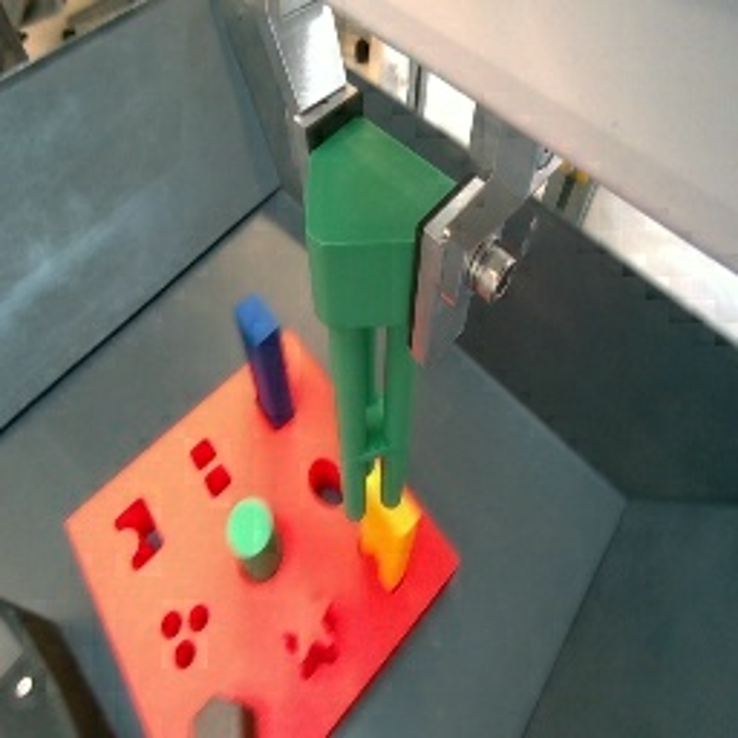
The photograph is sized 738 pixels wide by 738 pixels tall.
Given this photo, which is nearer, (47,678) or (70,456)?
(47,678)

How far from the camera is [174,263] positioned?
532mm

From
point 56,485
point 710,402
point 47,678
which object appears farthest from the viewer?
point 56,485

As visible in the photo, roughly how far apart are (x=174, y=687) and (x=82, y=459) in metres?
0.215

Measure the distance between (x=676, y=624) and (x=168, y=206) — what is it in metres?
0.575

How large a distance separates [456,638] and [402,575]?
0.288 ft

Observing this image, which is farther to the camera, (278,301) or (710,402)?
(278,301)

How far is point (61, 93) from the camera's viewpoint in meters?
0.471

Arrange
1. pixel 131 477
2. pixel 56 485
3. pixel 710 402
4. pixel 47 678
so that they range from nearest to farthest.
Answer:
pixel 47 678
pixel 710 402
pixel 131 477
pixel 56 485

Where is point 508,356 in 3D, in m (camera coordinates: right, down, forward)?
(0.151, -0.010, 0.457)

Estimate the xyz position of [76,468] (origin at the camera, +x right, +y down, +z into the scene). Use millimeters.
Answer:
(-279, 73, 437)

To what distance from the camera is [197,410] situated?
16.08 inches

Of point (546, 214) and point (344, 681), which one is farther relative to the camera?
point (546, 214)

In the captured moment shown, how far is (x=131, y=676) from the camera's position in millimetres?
320

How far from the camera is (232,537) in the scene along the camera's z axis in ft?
1.022

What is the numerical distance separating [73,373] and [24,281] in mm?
83

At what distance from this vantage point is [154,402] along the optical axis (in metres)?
0.468

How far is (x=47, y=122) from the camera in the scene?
0.465 metres

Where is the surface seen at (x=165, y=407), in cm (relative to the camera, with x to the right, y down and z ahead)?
(-20.3, 3.0, 46.6)

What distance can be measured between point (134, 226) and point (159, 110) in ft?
0.353

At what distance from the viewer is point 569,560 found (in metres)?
0.405

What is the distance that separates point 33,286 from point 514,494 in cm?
51.1

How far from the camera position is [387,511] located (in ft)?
0.881
